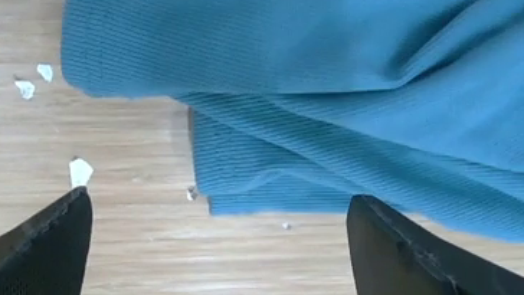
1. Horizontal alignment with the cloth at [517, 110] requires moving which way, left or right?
right
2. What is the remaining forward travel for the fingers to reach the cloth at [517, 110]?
5.8 cm
